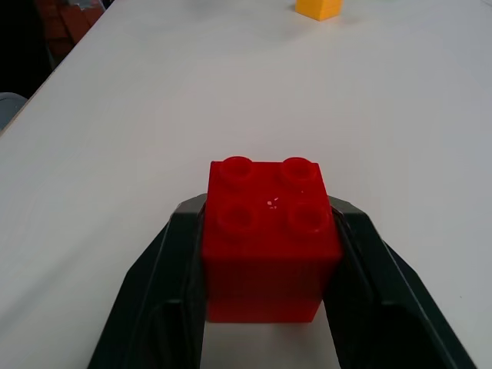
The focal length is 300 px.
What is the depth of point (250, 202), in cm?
7.4
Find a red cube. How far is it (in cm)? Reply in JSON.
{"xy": [272, 250], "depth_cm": 6.6}
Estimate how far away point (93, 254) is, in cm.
11.1
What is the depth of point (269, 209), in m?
0.073
